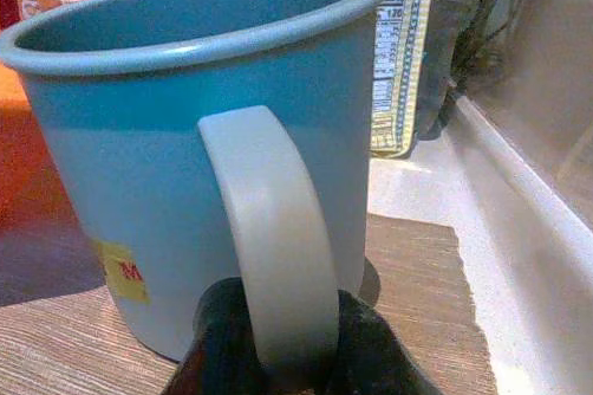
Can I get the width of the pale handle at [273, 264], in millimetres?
Approximately 13 mm.

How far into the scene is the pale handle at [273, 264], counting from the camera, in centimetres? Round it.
Approximately 7 cm.

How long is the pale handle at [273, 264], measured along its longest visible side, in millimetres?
Approximately 44 mm.

